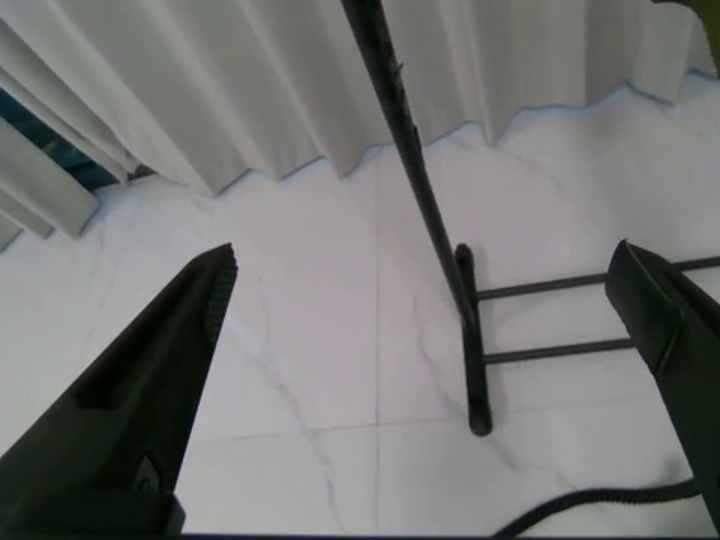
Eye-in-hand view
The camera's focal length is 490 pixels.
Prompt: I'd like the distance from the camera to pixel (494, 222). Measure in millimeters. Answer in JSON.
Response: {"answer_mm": 1102}

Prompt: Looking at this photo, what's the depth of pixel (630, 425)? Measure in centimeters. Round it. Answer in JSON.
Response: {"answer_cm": 78}

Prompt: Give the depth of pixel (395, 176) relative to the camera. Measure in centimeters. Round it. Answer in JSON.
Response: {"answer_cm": 128}

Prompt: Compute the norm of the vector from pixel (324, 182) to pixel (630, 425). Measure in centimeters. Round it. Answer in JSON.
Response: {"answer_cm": 93}

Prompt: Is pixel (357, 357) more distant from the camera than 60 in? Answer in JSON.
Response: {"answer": false}

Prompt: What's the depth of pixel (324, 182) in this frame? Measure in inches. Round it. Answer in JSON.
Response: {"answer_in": 53}

